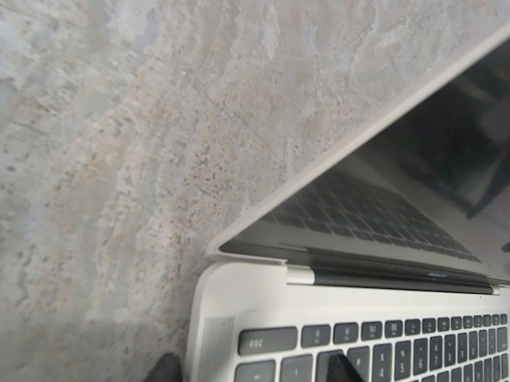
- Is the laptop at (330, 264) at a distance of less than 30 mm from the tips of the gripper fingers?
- no
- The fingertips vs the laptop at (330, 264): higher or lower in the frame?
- lower
